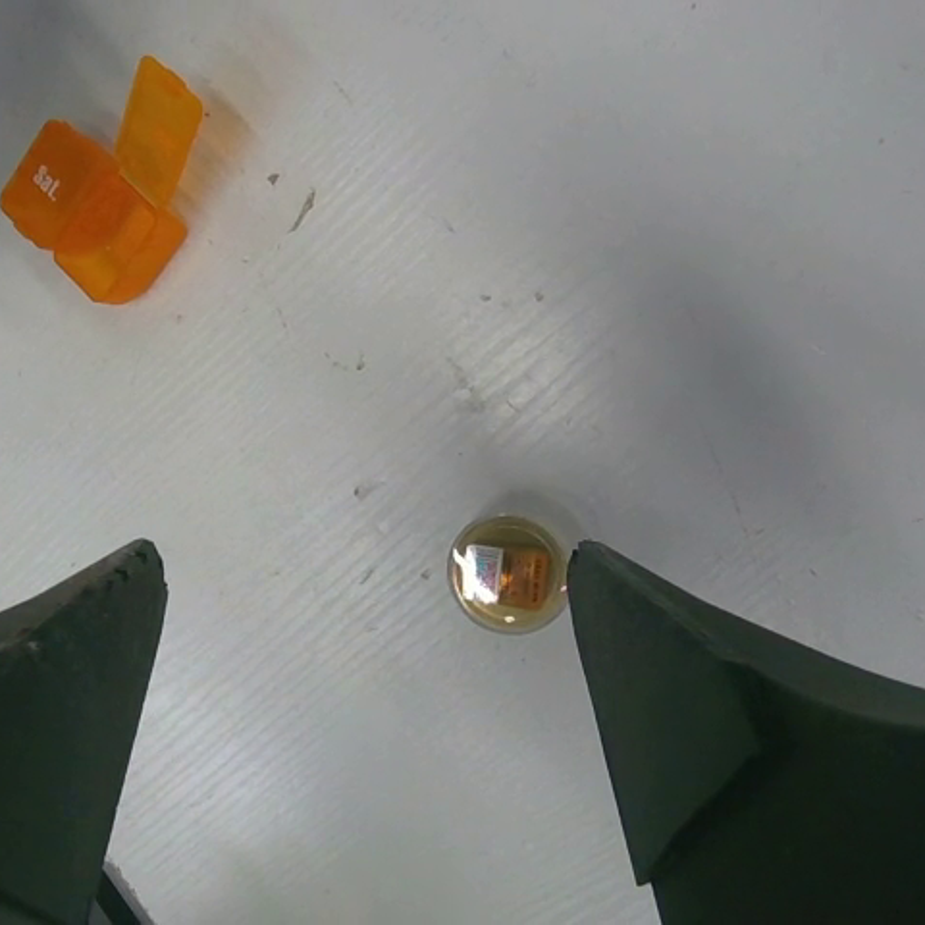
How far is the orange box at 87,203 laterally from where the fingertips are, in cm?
9.8 to the left

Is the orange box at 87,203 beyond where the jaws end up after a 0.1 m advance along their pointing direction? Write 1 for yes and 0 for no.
1

